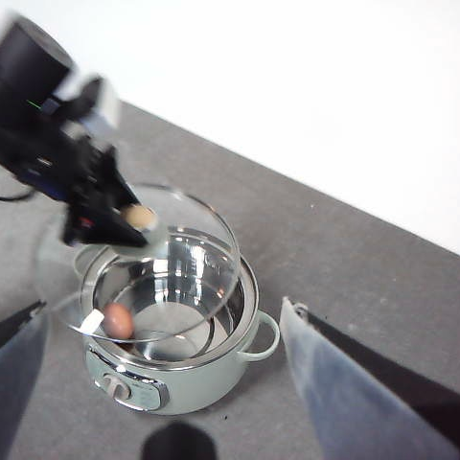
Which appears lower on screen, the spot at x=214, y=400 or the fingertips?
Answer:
The spot at x=214, y=400.
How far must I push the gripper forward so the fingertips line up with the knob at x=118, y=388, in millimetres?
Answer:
295
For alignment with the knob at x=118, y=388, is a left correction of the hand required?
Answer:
Yes.
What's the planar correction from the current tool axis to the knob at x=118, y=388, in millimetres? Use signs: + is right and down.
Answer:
-65, 290
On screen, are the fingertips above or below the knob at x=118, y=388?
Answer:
Above.
